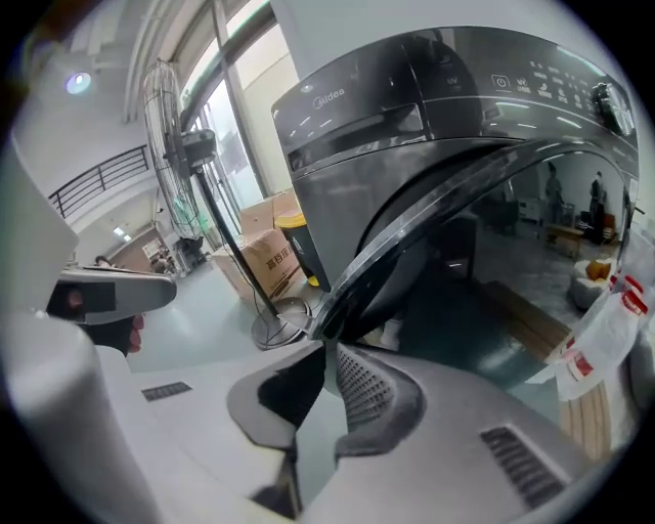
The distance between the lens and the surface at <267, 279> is 1149 mm.
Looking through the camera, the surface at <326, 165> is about 188 mm away.
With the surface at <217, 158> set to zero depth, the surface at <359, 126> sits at -1562 mm.
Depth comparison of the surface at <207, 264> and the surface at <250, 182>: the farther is the surface at <207, 264>.
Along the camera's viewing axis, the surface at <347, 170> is 178 mm out.
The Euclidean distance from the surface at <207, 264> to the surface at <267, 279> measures 2786 mm.
